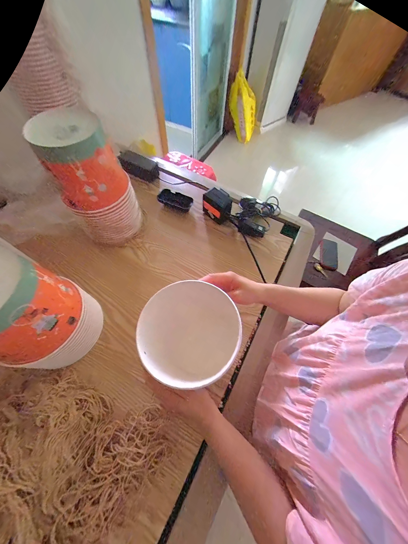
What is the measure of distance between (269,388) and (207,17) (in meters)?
2.151

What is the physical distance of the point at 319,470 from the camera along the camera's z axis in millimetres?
230

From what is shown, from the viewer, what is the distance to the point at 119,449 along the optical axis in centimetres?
31.8

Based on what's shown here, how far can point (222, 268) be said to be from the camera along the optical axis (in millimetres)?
526

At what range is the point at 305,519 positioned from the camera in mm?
237

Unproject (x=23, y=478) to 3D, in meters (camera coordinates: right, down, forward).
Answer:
(-0.254, 0.291, 0.278)

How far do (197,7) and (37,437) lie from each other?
216.8cm

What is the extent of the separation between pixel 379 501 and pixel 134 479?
32.2cm

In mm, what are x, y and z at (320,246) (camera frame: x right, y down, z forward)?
(563, -123, 956)

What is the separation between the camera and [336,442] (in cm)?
22.6

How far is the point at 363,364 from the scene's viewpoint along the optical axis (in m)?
0.242

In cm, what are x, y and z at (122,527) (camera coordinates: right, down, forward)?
(-12.0, 37.5, 28.9)

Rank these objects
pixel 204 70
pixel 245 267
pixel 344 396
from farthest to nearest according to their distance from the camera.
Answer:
pixel 204 70, pixel 245 267, pixel 344 396

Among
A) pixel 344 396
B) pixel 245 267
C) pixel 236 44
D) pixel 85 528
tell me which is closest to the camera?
pixel 344 396

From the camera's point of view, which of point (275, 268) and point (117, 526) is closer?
point (117, 526)

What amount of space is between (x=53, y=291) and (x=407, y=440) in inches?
17.92

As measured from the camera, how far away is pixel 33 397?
1.133 ft

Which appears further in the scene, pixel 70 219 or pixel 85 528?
pixel 70 219

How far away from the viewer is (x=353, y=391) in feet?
0.784

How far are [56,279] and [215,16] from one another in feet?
6.904

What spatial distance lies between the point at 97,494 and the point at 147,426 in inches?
3.86

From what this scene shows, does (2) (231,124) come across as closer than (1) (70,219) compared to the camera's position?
No

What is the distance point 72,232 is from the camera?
21.10 inches
